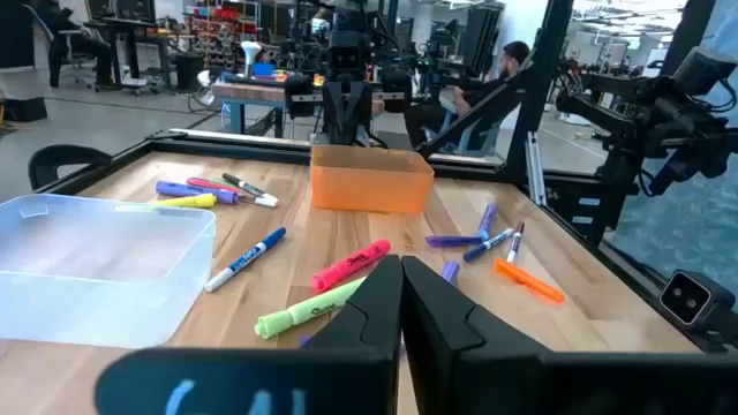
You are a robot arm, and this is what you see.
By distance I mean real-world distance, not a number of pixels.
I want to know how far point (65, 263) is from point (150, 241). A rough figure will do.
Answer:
about 8 centimetres
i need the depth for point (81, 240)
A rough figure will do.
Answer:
about 38 centimetres
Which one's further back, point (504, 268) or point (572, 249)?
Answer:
point (572, 249)
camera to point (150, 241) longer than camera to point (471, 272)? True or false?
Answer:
false
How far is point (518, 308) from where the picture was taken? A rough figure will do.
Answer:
about 39 centimetres
